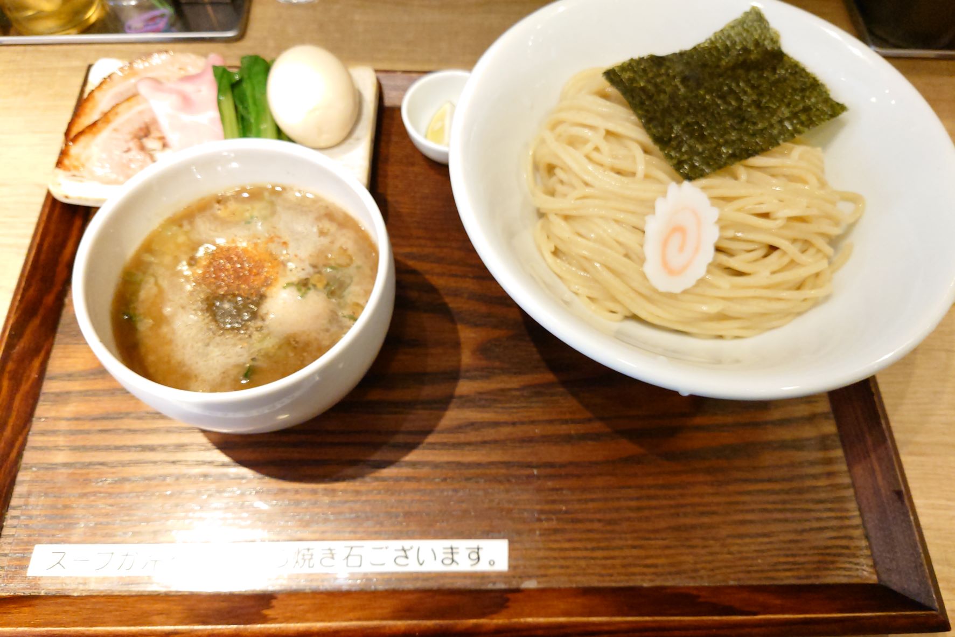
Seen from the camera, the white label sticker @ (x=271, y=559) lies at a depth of 30.2 cm.
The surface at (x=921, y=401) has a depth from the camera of 36.2 cm.
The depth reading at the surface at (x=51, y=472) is 32.2 cm.
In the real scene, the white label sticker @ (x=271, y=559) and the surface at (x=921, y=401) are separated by 32.2 cm, point to point.
